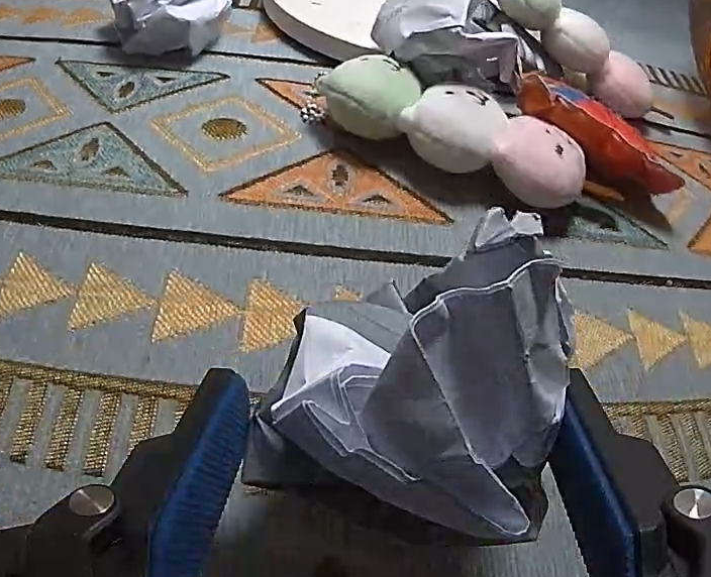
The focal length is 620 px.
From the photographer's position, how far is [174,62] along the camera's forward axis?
275 mm

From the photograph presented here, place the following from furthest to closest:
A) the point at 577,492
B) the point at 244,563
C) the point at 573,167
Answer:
the point at 573,167, the point at 244,563, the point at 577,492

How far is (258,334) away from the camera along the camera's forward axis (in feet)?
0.594

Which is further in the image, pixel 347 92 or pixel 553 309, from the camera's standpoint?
pixel 347 92

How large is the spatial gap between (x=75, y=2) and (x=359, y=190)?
216mm

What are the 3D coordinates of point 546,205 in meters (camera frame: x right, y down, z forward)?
(0.073, -0.031, 0.228)

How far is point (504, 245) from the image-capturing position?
102mm

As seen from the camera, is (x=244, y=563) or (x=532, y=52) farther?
(x=532, y=52)

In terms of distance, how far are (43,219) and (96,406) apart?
0.077 m

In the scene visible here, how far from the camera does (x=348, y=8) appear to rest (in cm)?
30.9

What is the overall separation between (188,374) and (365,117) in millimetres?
121

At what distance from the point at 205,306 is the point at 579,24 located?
24.0 centimetres

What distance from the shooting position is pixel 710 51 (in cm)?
28.8

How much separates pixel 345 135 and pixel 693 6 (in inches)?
9.07

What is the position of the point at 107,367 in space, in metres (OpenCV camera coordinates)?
(-0.069, 0.023, 0.163)

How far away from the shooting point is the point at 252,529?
0.142 metres

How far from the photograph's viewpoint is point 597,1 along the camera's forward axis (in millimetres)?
418

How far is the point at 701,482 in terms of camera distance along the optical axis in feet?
0.548

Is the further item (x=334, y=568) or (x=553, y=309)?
(x=334, y=568)

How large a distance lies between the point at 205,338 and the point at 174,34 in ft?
0.514

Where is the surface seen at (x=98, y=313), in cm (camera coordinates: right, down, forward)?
(-7.7, 0.9, 17.4)

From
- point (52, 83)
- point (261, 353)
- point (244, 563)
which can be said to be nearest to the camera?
point (244, 563)

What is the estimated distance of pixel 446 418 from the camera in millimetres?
89
